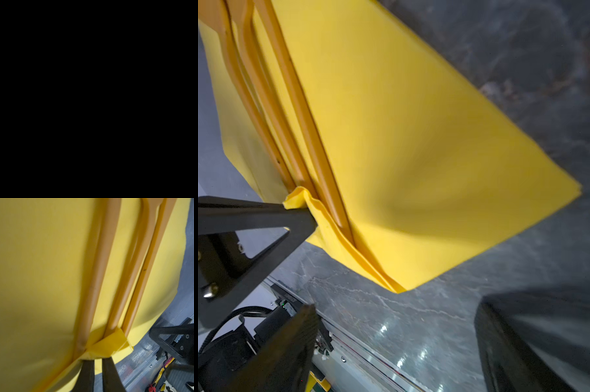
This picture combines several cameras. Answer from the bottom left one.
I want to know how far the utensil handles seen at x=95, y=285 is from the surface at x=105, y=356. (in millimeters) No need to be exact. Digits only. 53
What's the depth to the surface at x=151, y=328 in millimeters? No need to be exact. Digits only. 178
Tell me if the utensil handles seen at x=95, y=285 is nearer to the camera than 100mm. yes
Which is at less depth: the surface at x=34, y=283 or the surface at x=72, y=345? surface at x=34, y=283
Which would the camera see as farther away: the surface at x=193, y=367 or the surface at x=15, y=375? surface at x=193, y=367
